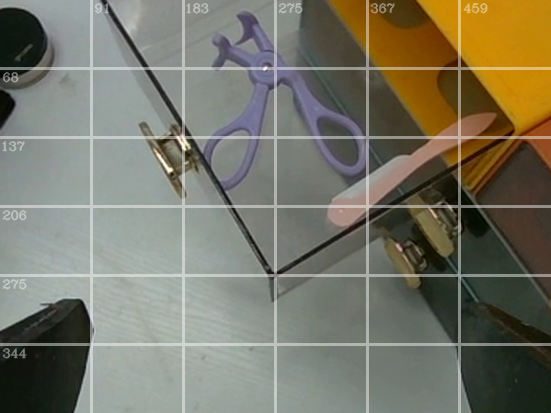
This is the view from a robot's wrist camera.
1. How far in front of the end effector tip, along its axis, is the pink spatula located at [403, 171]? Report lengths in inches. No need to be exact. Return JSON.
{"estimate_in": 6}
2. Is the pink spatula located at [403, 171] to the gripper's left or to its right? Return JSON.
{"estimate": "right"}
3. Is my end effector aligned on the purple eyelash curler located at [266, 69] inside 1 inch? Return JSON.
{"estimate": false}
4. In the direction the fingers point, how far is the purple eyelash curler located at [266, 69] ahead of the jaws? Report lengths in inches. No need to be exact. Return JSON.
{"estimate_in": 7}
